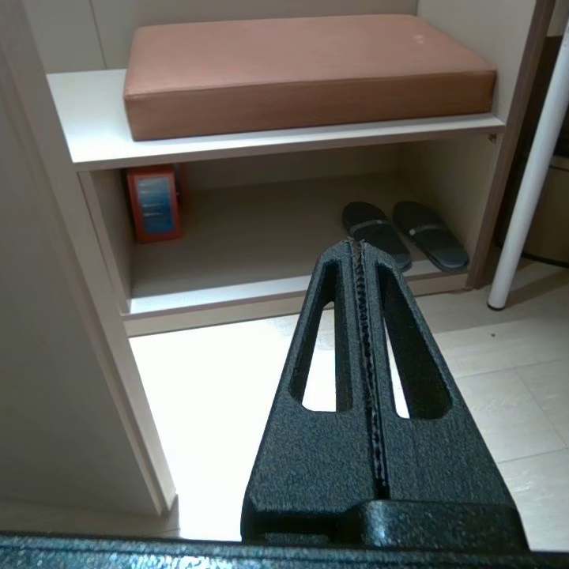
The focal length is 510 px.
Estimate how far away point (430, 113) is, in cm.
100.3
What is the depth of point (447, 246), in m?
1.255
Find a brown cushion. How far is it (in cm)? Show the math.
Position in the image: (244, 76)
Edge pixels: (125, 84), (481, 57)
Apparent size = √((481 - 125)² + (84 - 57)²) = 357 px
Actual size ≈ 69.1 cm
Depth = focal length · actual size / apparent size = 510 · 69.1 / 357 = 98.7 cm
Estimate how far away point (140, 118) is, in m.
0.902
